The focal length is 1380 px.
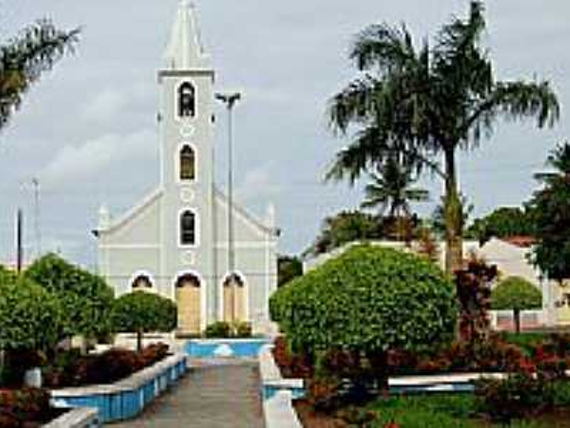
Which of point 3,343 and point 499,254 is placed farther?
point 499,254

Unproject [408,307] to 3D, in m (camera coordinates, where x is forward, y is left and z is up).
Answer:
(17.62, -1.57, -1.19)

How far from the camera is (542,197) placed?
16938 millimetres

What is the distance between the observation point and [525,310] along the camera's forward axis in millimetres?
57380

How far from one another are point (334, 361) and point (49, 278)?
564 centimetres

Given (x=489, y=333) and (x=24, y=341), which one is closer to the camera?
(x=24, y=341)

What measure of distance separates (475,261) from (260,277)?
115ft

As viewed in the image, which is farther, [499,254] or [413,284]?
[499,254]

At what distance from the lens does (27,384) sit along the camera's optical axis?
64.0ft

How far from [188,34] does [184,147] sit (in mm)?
5296

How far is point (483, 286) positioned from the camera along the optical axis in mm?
28081

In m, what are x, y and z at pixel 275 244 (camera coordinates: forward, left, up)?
(63.71, 0.43, -1.42)

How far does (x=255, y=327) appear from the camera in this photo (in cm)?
6033

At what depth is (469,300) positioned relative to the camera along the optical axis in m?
27.2

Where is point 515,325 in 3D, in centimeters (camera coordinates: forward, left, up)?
(5253, -872, -424)

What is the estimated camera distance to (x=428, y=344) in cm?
1854

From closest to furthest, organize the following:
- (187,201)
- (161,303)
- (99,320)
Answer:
1. (99,320)
2. (161,303)
3. (187,201)

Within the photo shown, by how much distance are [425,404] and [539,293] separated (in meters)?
40.8

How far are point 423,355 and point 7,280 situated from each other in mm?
8387

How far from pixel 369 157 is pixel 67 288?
6757 mm

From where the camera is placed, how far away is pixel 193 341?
52.2m

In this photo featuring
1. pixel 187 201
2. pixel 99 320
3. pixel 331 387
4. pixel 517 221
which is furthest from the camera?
pixel 187 201

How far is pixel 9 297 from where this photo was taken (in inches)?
698
